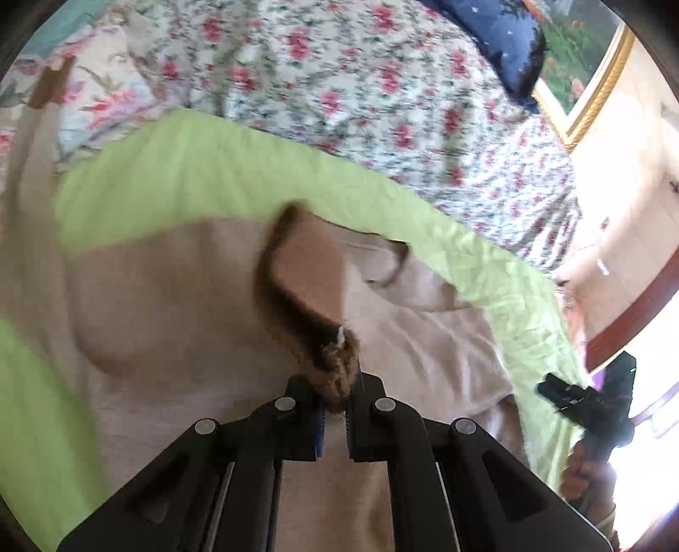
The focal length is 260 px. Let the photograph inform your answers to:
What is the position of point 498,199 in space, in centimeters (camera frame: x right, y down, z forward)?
(40.3, -21.0, 53.3)

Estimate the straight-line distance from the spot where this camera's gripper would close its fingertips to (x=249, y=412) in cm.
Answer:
8.2

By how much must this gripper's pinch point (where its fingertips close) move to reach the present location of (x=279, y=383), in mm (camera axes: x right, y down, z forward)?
(-41, 38, 50)

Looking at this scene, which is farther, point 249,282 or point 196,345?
point 249,282

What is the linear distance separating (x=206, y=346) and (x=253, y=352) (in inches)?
1.45

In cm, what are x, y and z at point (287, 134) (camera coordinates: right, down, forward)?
(-8.2, -25.7, 39.1)

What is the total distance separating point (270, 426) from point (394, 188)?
47.3 cm

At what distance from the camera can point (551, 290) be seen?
720mm

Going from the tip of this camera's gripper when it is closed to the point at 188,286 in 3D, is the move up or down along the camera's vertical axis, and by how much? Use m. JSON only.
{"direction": "up", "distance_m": 0.033}

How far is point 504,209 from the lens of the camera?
0.561 meters

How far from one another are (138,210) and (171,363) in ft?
0.542

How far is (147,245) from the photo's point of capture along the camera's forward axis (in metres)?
0.191

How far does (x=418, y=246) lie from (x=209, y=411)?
378 millimetres

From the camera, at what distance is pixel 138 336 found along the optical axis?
15.2 centimetres

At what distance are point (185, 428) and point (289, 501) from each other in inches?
3.35

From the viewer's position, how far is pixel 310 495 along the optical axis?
0.458ft

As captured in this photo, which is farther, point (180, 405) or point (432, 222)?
point (432, 222)

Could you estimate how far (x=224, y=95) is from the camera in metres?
0.311

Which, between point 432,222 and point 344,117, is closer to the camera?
point 344,117

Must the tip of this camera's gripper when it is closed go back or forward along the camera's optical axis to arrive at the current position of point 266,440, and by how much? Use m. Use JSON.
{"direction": "back", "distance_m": 0.071}

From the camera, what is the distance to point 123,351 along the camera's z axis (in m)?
0.139

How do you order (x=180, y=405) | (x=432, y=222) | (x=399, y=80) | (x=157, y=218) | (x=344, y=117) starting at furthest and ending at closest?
(x=432, y=222) → (x=344, y=117) → (x=399, y=80) → (x=157, y=218) → (x=180, y=405)

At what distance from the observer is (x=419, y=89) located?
0.323m

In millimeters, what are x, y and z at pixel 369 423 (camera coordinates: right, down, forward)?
(10, 41, 69)

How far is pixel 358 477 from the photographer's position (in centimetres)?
16.5

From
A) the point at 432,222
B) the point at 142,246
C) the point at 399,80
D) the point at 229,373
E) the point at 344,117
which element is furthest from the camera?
the point at 432,222

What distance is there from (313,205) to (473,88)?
0.376m
